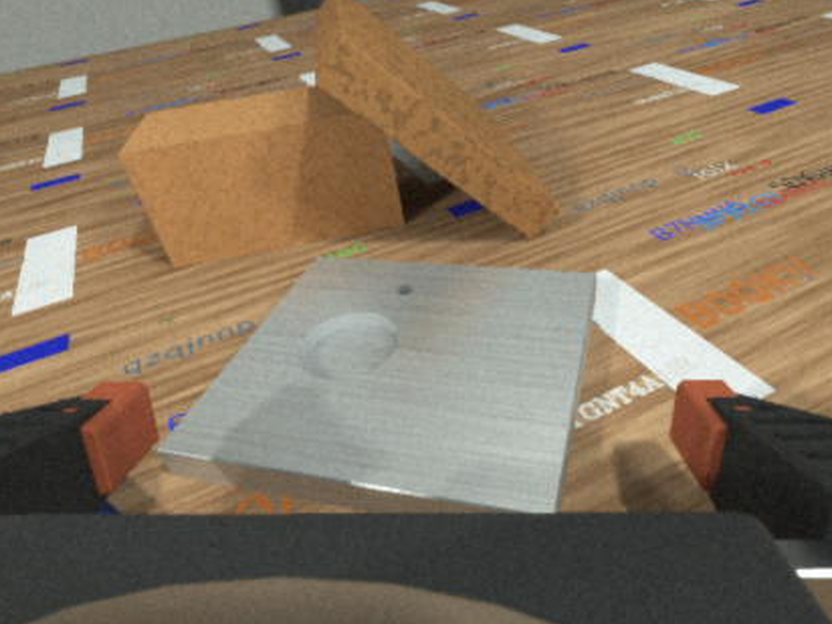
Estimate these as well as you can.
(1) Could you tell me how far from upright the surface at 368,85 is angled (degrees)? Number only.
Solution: 0
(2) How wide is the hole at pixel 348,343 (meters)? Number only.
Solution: 0.03
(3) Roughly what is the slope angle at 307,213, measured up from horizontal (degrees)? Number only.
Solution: 90
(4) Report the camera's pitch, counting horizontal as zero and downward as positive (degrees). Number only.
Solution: 36
